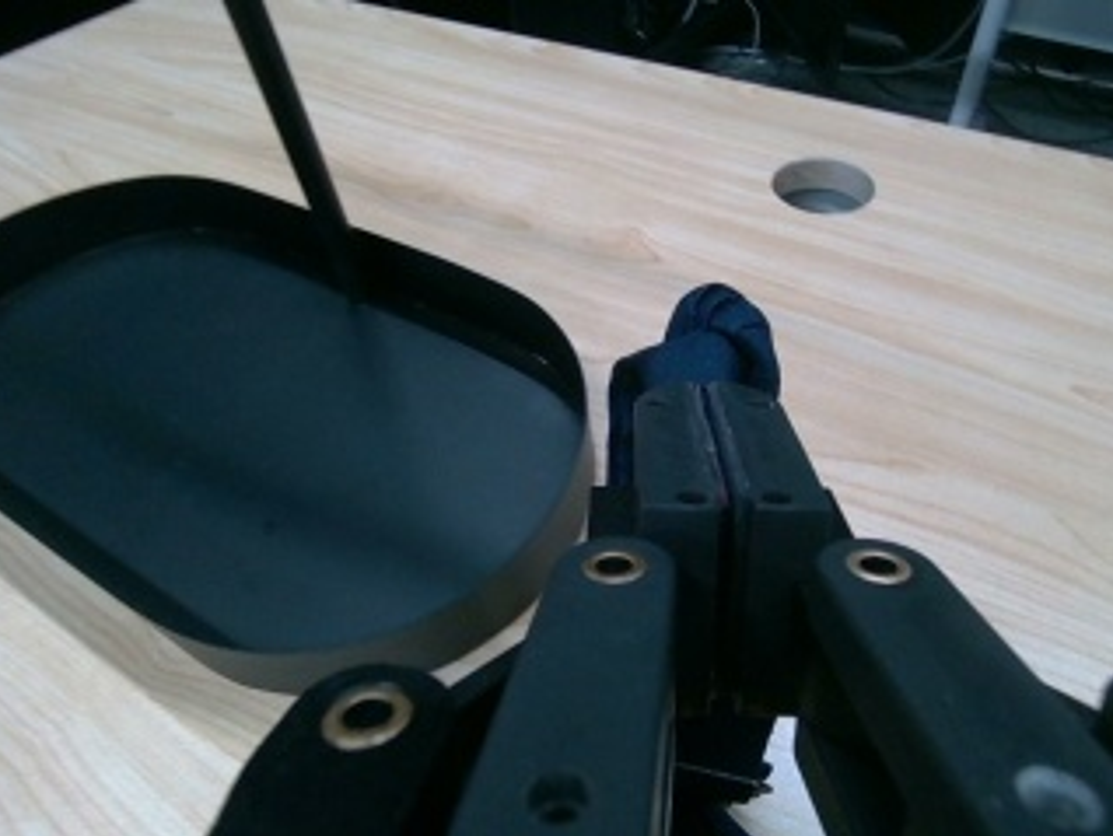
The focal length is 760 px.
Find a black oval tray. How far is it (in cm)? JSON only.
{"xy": [299, 463], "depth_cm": 26.6}
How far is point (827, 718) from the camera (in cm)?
7.6
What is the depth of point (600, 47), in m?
1.583
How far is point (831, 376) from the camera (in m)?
0.288
